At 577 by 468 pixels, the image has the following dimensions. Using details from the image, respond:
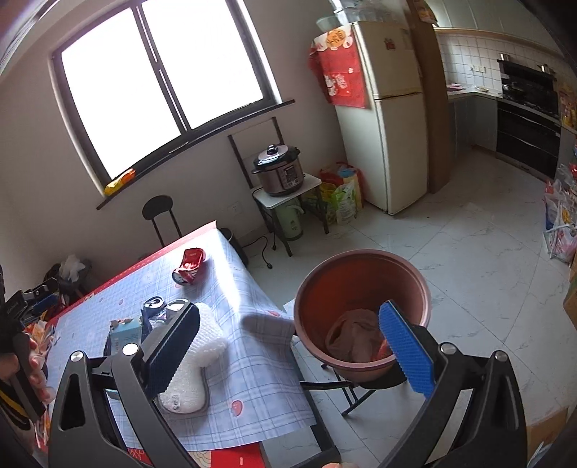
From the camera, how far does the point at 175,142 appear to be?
129.6 cm

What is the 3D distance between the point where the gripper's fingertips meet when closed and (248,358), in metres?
0.22

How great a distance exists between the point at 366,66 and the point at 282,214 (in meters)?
1.11

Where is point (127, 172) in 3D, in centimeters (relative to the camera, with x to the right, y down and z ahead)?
(-105.3, -44.0, 114.0)

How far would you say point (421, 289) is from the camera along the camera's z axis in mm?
355

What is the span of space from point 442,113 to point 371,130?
2.323ft

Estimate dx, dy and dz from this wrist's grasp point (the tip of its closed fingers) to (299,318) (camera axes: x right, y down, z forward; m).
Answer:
(0.022, 0.108, 0.259)

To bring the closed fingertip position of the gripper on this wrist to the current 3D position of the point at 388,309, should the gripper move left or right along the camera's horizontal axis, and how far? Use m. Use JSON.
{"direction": "right", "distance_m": 0.049}

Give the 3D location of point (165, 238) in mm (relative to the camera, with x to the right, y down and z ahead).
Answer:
(-896, -10, 1459)

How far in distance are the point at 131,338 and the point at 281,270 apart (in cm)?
120.3

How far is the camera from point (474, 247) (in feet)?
3.50

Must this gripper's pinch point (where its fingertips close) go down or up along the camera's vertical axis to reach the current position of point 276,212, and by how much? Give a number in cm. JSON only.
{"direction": "up", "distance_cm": 21.4}

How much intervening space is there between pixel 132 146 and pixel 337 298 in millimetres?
1580

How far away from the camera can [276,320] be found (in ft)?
1.24

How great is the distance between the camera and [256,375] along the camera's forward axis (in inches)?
10.57

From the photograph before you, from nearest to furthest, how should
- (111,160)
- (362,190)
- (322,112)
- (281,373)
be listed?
1. (281,373)
2. (111,160)
3. (322,112)
4. (362,190)

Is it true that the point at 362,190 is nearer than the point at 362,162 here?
No

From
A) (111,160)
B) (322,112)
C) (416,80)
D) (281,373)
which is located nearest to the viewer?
(281,373)

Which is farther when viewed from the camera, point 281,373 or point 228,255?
point 228,255

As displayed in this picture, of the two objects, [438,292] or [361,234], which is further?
[361,234]

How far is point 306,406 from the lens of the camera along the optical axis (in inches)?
10.78

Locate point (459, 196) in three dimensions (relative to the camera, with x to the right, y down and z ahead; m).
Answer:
(1.463, -0.370, 1.443)

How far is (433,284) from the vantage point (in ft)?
3.36

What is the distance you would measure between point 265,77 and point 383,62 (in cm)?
86.7

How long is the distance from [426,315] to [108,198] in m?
1.69

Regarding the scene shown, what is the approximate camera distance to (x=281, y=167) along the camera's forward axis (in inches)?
47.37

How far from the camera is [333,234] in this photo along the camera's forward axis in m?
1.58
